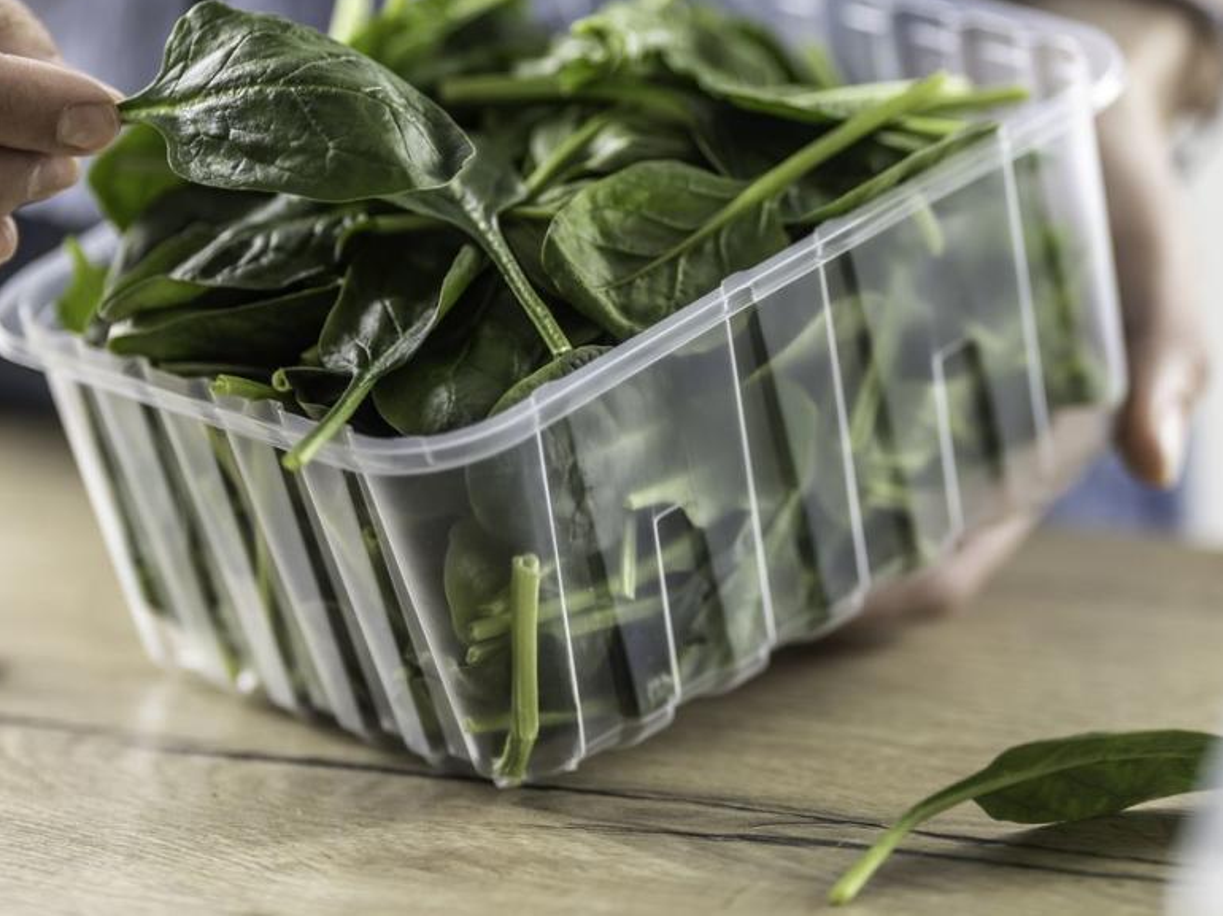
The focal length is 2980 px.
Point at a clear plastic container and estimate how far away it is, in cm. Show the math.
Pixel: (652, 431)
Edges: (154, 651), (1101, 216)
Size in pixels = sqrt((1101 - 154)^2 + (651 - 216)^2) = 1042 px
True size ≈ 15.8 cm
Distance from the camera = focal length * true size / size in pixels = 2980 * 15.8 / 1042 = 45.2 cm
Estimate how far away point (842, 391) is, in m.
0.453
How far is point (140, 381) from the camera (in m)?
0.440
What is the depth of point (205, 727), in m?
0.467
